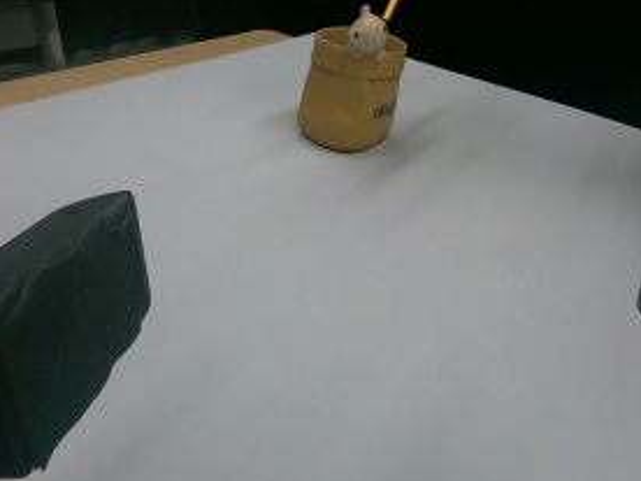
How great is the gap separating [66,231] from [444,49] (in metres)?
0.95

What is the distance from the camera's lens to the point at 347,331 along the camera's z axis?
0.25m

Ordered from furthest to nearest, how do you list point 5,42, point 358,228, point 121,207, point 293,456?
point 5,42
point 358,228
point 293,456
point 121,207

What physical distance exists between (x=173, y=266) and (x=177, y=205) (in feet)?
0.19

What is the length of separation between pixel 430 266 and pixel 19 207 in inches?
9.47

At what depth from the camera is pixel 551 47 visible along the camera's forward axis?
2.488 feet

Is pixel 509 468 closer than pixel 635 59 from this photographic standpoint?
Yes

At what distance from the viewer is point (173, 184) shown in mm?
339

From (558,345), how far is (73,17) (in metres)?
2.60

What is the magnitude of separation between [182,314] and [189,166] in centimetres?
14.5

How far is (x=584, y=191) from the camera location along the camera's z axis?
0.39 m

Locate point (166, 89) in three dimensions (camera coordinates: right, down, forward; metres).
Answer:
(-0.139, -0.138, 0.467)

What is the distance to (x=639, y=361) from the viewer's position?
0.809 ft

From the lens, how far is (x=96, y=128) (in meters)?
0.39

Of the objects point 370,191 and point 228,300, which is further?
point 370,191

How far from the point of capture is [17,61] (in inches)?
77.43

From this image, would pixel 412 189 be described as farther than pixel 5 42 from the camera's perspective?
No

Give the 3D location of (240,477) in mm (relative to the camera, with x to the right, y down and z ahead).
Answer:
(-28, 85, 185)

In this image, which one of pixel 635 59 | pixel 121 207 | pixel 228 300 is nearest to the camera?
pixel 121 207

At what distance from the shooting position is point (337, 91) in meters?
0.38

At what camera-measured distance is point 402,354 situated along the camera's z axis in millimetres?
239

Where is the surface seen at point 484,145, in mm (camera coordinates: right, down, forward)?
(147, -86, 442)

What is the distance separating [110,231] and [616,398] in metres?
0.24
